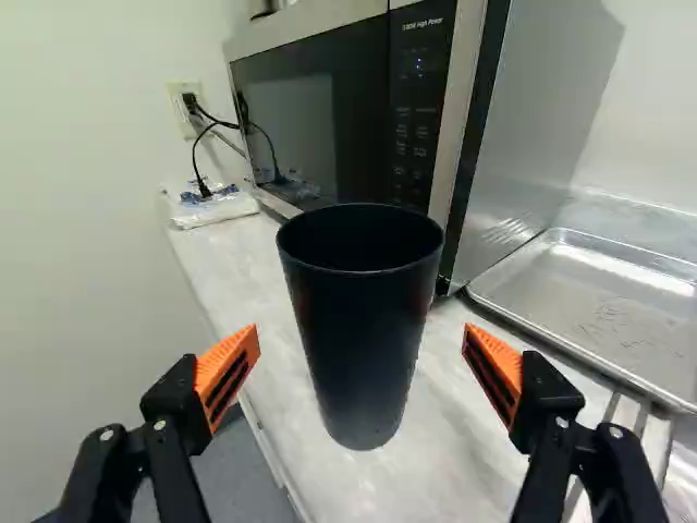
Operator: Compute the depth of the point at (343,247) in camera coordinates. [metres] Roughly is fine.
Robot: around 0.18 m
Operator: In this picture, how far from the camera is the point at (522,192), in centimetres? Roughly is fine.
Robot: around 32 cm
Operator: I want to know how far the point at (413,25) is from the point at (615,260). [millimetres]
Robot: around 487 mm
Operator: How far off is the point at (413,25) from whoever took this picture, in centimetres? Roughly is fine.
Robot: around 19 cm
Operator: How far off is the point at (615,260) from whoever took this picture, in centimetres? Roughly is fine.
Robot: around 43 cm
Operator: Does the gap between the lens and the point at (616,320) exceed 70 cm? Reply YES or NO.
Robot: NO
